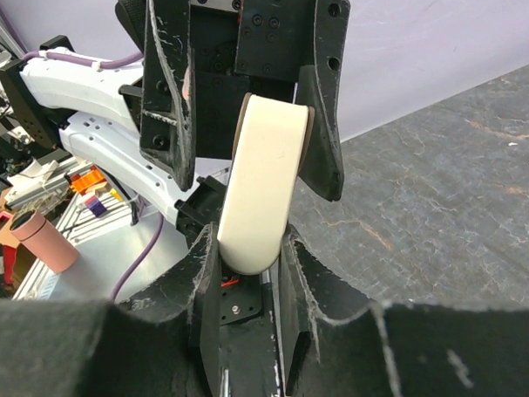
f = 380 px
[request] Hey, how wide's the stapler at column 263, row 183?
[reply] 0.8 inches
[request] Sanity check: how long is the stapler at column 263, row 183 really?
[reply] 2.4 inches
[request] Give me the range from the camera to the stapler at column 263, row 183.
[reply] 5.1 inches
